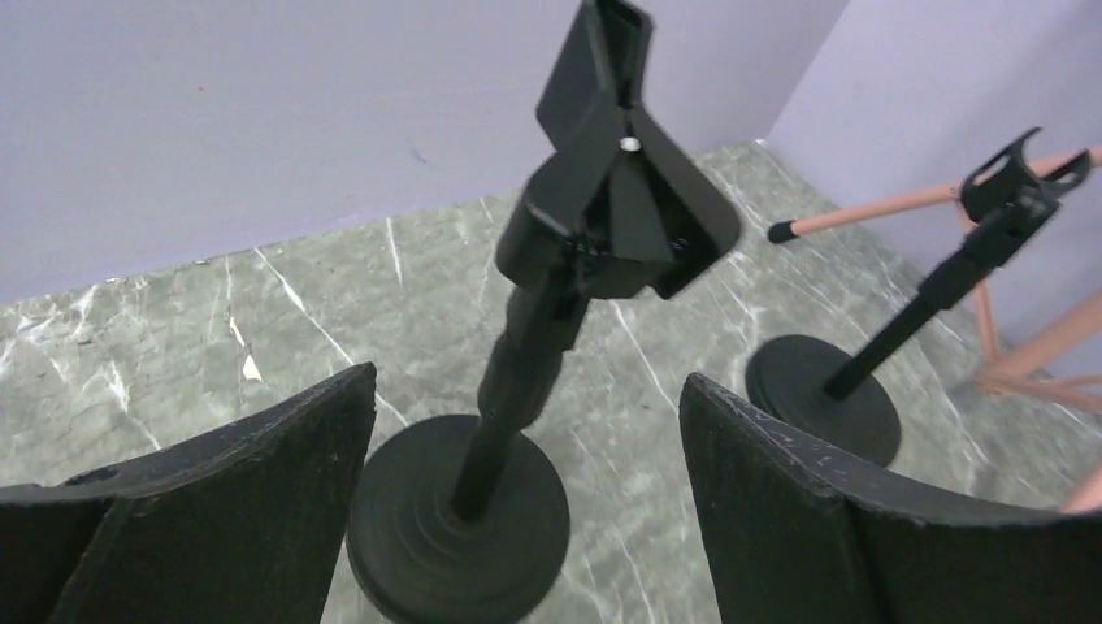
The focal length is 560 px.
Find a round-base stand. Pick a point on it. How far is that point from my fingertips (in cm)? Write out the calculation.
Where the fingertips would meet: at (526, 381), depth: about 14.9 cm
Round-base stand: at (793, 364), depth: about 40.4 cm
Ahead = object depth - fingertip depth = 40.4 - 14.9 = 25.5 cm
Right of the fingertips: about 18.2 cm
Down from the fingertips: about 1.8 cm
Total distance = sqrt(ahead^2 + right^2 + down^2) = sqrt(25.5^2 + 18.2^2 + 1.8^2) = 31.4 cm
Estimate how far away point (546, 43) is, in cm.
39.7
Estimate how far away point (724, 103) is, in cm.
59.3
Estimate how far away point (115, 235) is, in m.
0.305
